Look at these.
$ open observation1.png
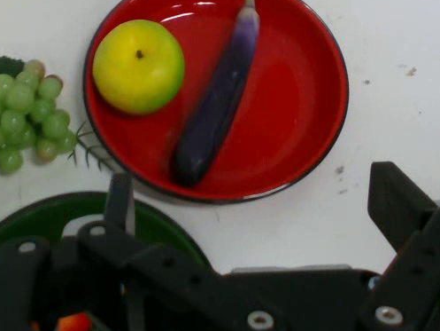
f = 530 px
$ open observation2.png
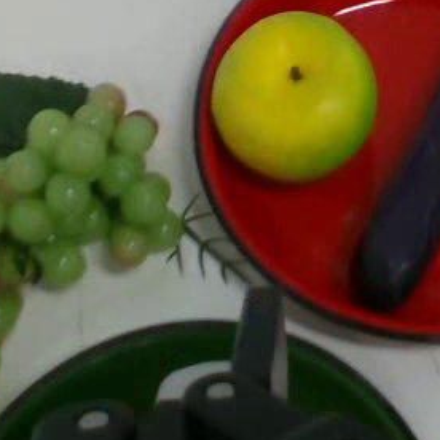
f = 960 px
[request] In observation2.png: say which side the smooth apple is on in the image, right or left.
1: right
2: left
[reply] 1
